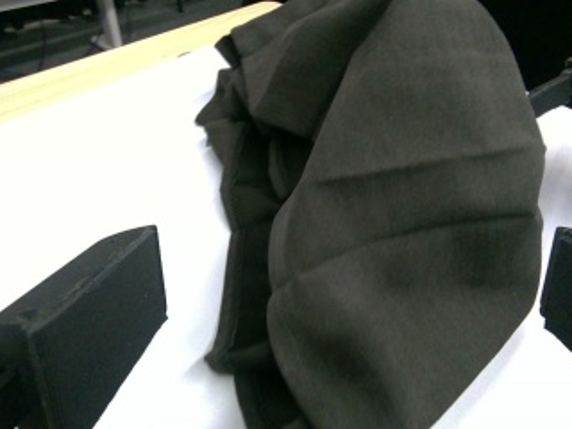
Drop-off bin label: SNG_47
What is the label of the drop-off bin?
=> SNG_47
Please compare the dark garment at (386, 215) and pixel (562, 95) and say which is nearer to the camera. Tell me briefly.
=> The dark garment at (386, 215), it seems.
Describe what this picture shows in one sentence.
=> A crumpled, dark piece of fabric lies on a white surface with a light wooden edge, between the black fingers of a gripper.
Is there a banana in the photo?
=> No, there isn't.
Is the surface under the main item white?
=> Yes, it's white.
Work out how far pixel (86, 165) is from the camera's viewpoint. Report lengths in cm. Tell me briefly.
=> It's 34.2 centimetres away.
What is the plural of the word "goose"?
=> Geese
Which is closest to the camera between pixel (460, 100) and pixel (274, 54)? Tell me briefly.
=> Closer: pixel (460, 100)
